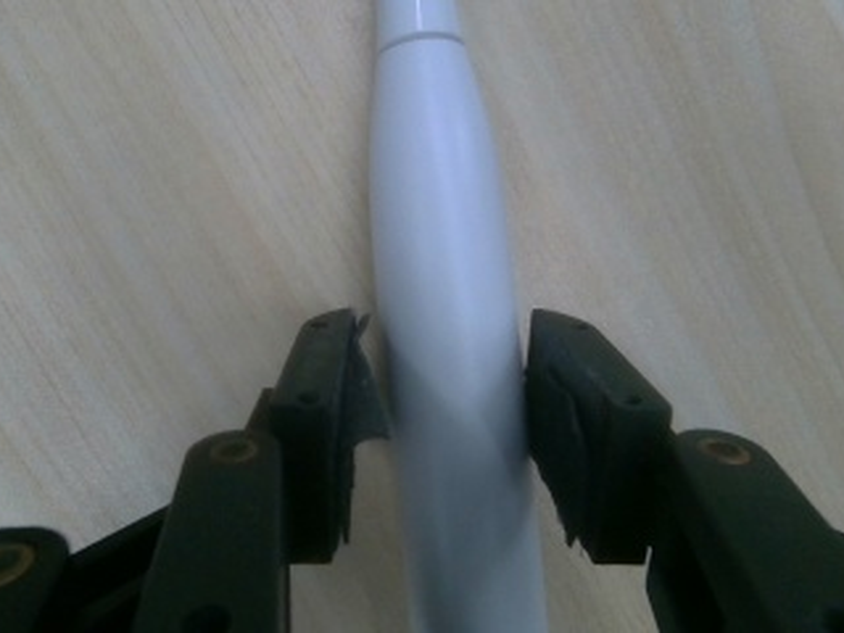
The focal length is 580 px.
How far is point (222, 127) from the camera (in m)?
0.118
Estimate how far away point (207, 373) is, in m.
0.120
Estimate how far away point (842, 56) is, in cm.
12.6
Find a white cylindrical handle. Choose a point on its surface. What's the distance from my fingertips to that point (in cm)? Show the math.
Where the fingertips would meet: at (434, 349), depth ≈ 11.2 cm
White cylindrical handle: at (439, 220), depth ≈ 8.7 cm
Ahead = object depth - fingertip depth = 8.7 - 11.2 = -2.5 cm
Right of the fingertips ≈ -0.1 cm
Down from the fingertips ≈ -2.1 cm
Total distance = sqrt(ahead^2 + right^2 + down^2) = sqrt((-2.5)^2 + (-0.1)^2 + (-2.1)^2) = 3.3 cm
